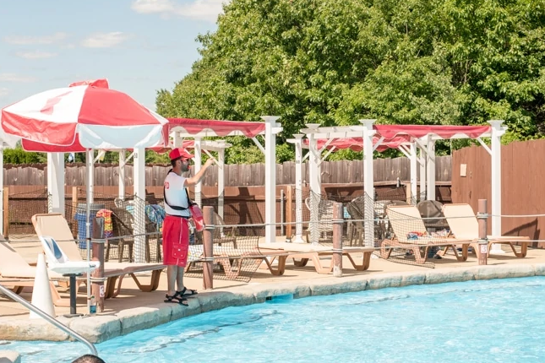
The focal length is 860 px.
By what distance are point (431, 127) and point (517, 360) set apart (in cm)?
814

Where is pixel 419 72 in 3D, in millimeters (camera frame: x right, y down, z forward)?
(4470, -3327, 26224)

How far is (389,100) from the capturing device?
25971 millimetres

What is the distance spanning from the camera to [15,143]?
35.7ft

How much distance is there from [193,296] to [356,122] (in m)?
17.2

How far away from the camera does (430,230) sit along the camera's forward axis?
53.3 feet

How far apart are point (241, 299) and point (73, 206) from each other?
10.9m

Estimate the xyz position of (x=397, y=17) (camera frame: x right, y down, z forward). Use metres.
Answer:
(4.07, -5.35, 28.06)

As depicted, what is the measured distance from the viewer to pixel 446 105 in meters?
24.5

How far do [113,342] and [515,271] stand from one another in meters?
7.46

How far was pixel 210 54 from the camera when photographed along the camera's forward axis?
3644 centimetres

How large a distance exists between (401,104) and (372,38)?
3025mm

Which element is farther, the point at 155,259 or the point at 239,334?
the point at 155,259

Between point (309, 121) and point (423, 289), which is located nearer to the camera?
point (423, 289)

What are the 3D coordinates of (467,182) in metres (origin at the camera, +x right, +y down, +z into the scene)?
(4.32, 0.03, 19.08)

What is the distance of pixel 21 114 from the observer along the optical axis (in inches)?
375

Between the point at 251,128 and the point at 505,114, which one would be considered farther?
the point at 505,114

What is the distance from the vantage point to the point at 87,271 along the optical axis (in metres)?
9.05

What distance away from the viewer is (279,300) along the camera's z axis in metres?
11.4

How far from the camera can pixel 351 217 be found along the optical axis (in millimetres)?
17753

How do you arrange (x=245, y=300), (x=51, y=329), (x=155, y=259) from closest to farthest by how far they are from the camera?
(x=51, y=329)
(x=245, y=300)
(x=155, y=259)

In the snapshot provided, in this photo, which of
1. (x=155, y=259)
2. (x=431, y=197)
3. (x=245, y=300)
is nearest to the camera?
(x=245, y=300)

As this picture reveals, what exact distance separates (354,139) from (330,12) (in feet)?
30.0
